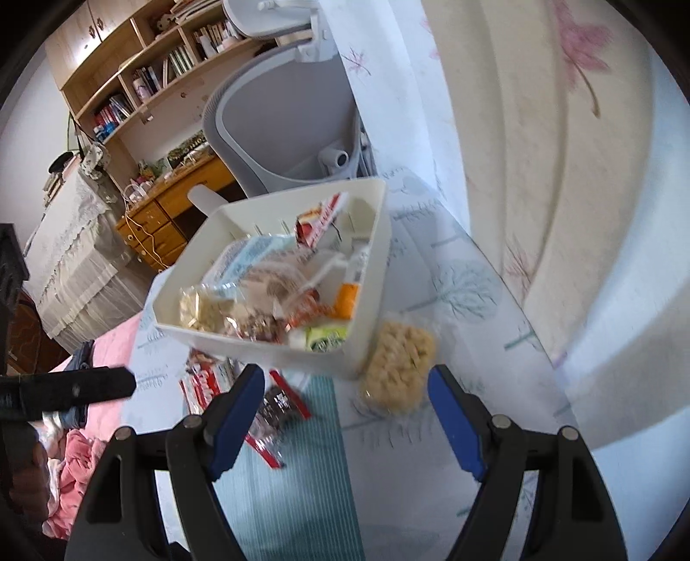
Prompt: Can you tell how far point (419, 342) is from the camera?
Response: 24.4 cm

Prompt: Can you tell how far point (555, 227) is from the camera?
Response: 14.6 cm

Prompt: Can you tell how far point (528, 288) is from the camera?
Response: 22.0 cm

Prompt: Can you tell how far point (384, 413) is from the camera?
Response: 23.7 cm

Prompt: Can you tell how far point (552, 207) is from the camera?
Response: 13.9 cm

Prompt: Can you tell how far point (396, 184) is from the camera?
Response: 46.0 cm

